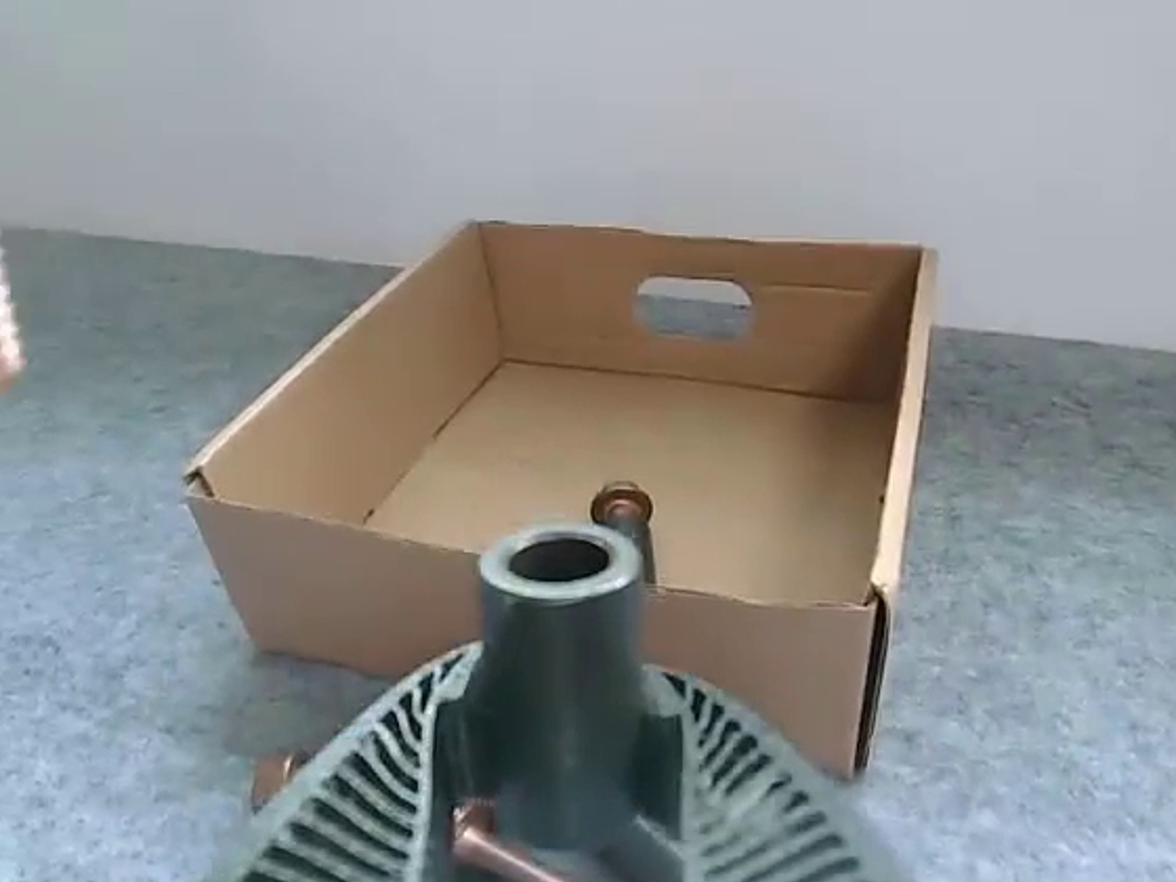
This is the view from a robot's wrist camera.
How long is the black sleeve at (x=555, y=673) in reality?
Approximately 3.8 cm

Tell me which of the cardboard box at (x=425, y=593) and the black sleeve at (x=555, y=673) sits nearer to the lens.
The black sleeve

Tell me how wide the black sleeve at (x=555, y=673) is.
Approximately 2.0 cm

From this vantage point, how far off is the bench at (x=1107, y=696)?
Approximately 26.3 cm

